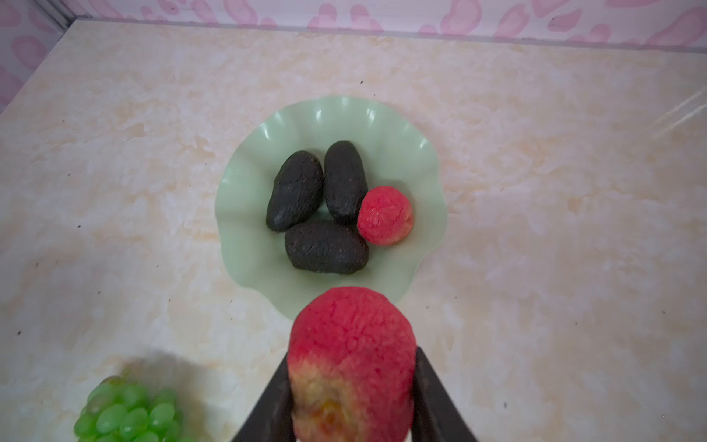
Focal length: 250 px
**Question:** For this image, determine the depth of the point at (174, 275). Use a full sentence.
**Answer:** The distance between the lens and the point at (174, 275) is 11.5 inches.

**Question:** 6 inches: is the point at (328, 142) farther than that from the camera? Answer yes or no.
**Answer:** yes

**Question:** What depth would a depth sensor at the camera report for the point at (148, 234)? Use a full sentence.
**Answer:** From the lens, the point at (148, 234) is about 12.3 inches away.

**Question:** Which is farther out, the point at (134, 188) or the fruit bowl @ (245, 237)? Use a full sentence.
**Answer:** Given the point at (134, 188) and the fruit bowl @ (245, 237), the farther one from the lens is the point at (134, 188).

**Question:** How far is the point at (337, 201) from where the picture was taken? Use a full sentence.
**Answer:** Looking through the camera, the point at (337, 201) is about 10.0 inches away.

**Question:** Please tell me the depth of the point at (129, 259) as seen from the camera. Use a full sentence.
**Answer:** The z-distance from the camera to the point at (129, 259) is 11.9 inches.

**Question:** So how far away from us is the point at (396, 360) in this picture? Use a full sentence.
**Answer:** The image puts the point at (396, 360) at a depth of 2.8 inches.

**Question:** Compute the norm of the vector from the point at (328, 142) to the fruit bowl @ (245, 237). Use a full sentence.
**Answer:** The distance separating the point at (328, 142) and the fruit bowl @ (245, 237) is roughly 5.5 inches.

